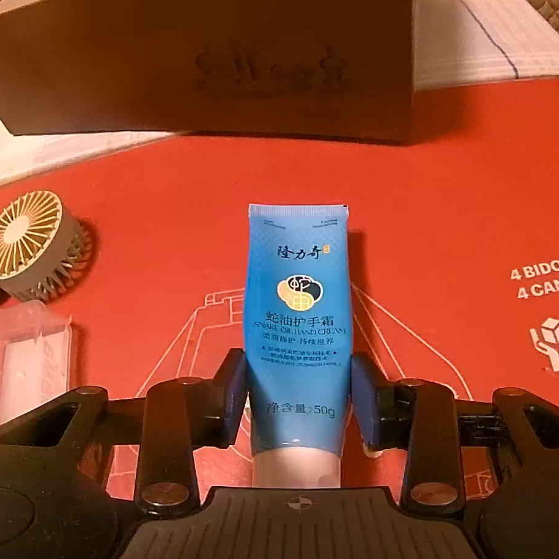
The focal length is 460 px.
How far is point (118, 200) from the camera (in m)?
0.275
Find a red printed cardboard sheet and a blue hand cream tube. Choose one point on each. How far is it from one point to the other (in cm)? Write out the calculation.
Red printed cardboard sheet: at (514, 196), depth ≈ 23.1 cm
Blue hand cream tube: at (296, 307), depth ≈ 15.3 cm
Difference across the image ≈ 12.9 cm
Depth difference = 23.1 − 15.3 = 7.8 cm
Straight-line distance = √(difference across the image² + depth difference²) = √(12.9² + 7.8²) = 15.1 cm
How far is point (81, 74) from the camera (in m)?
0.265
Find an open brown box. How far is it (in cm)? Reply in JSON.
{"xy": [202, 73], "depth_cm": 24.9}
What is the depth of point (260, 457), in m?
0.126
